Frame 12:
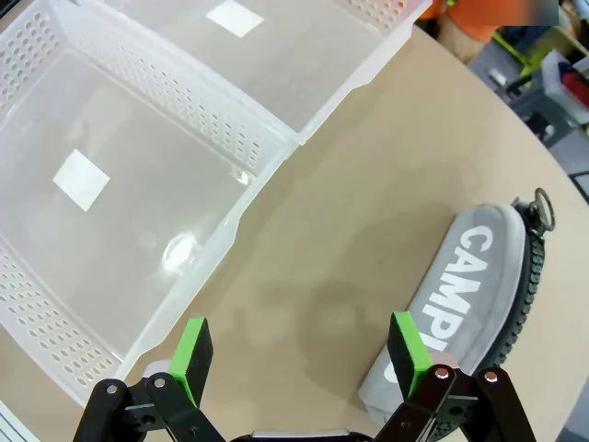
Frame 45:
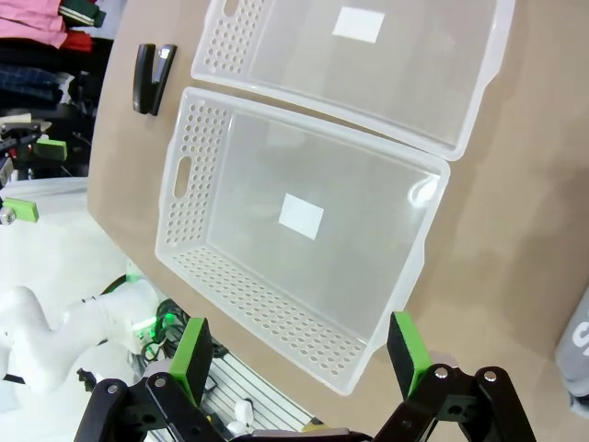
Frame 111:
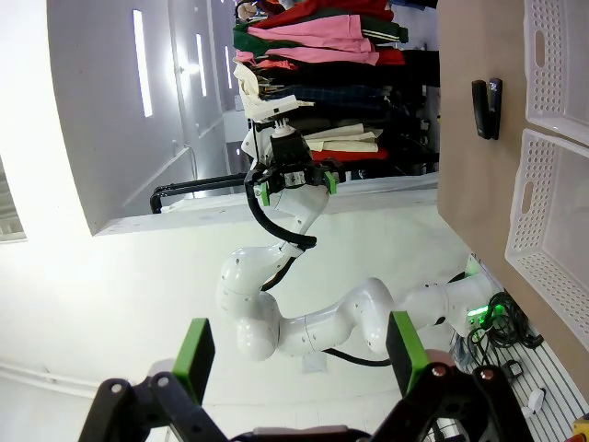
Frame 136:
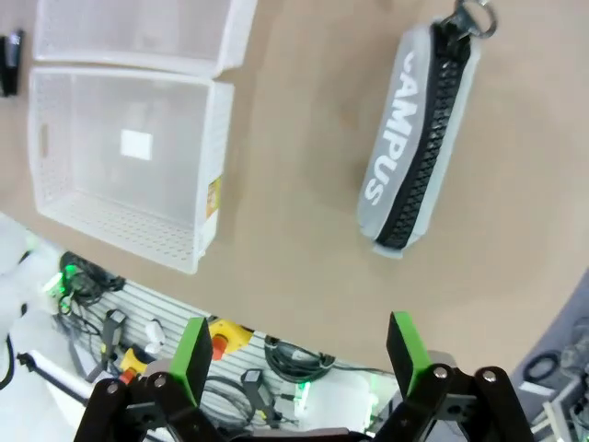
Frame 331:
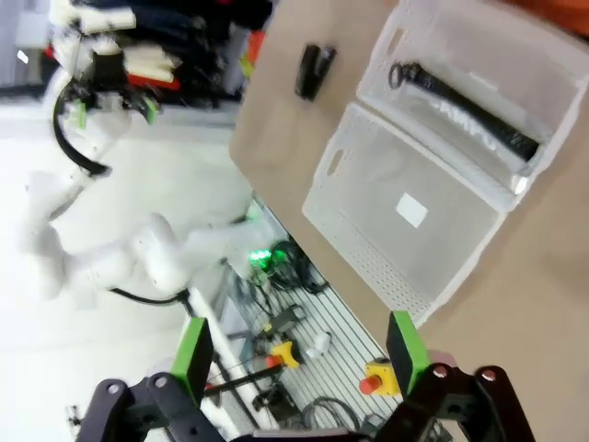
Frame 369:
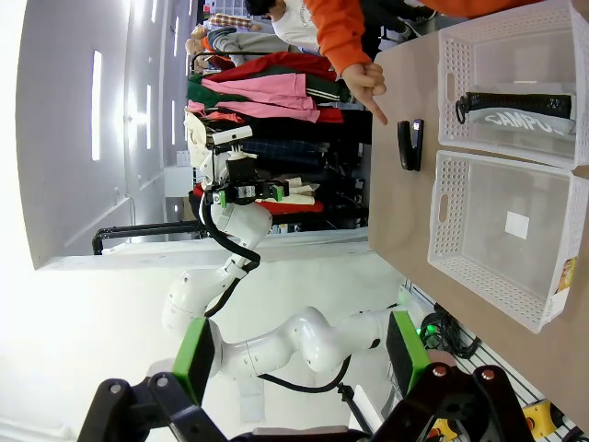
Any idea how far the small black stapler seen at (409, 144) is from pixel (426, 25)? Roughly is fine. The distance is about 1744 millimetres.
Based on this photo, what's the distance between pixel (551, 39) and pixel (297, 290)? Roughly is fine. I get 1886 millimetres.
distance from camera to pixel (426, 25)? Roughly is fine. I'd say 1854 millimetres.
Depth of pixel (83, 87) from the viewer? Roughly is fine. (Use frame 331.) Maybe 370 millimetres.
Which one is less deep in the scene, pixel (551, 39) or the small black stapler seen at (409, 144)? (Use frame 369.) Pixel (551, 39) is nearer.
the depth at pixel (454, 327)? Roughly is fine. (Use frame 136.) Around 402 millimetres.
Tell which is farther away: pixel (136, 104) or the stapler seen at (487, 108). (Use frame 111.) Pixel (136, 104), I'd say.
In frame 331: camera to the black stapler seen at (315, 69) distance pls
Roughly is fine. 612 millimetres or so.
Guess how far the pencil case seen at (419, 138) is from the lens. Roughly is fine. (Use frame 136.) I'd say 233 millimetres.
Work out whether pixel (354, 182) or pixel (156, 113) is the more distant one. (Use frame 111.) Pixel (156, 113) is the more distant one.
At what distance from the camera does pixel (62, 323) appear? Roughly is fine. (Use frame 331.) Roughly 1987 millimetres.
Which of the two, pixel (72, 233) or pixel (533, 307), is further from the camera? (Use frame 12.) Pixel (533, 307) is the farther one.
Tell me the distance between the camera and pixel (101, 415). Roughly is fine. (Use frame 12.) Somewhere near 76 millimetres.
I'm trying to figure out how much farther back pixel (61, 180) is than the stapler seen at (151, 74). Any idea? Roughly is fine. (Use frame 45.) Just about 1281 millimetres.
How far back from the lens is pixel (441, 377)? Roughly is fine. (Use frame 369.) Its depth is about 92 millimetres.
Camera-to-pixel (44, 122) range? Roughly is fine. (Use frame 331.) Depth: 1387 millimetres.
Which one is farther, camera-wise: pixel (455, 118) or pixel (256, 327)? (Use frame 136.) Pixel (256, 327) lies farther out.
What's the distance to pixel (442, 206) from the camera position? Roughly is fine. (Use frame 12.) I'd say 291 millimetres.
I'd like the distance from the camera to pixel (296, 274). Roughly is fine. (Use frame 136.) Approximately 421 millimetres.
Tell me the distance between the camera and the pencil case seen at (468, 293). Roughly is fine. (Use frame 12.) Approximately 233 millimetres.
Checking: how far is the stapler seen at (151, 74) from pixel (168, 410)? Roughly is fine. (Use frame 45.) 499 millimetres or so.
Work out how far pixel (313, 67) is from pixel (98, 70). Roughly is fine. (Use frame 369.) Just about 2175 millimetres.
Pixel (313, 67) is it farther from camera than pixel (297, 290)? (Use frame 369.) No.
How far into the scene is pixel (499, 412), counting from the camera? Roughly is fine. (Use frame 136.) Looks like 72 millimetres.
